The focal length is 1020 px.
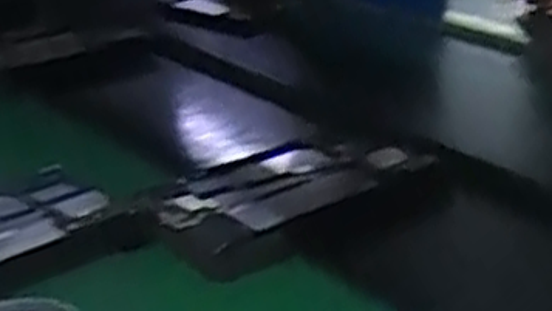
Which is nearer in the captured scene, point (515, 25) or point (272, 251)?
point (272, 251)

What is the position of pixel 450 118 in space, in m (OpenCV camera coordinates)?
(0.267, -0.056, 1.548)

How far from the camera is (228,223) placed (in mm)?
888

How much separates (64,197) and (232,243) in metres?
0.163

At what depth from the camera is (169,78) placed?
1484mm

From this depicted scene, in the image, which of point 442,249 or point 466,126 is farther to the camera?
point 466,126

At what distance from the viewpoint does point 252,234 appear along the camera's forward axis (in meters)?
0.872

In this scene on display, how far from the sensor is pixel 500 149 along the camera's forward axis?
59.83 inches

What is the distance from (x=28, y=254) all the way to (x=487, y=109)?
2.776 feet

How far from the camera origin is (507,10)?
155.4 cm

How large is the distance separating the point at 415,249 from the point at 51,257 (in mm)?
334

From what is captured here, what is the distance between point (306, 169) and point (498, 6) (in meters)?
0.704

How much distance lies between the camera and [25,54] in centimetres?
156.1

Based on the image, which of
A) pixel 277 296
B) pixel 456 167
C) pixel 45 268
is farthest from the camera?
pixel 456 167

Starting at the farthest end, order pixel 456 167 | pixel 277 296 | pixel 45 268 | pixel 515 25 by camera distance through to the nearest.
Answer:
1. pixel 515 25
2. pixel 456 167
3. pixel 45 268
4. pixel 277 296

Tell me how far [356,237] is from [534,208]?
186 mm

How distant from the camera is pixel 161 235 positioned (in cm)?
87.9

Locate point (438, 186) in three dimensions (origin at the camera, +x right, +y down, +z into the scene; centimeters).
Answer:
(15.4, 3.0, 96.5)

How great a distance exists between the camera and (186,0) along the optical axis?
1.769m

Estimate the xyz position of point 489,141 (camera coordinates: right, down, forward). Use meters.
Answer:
(0.321, -0.020, 1.521)

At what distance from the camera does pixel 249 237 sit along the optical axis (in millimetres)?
868
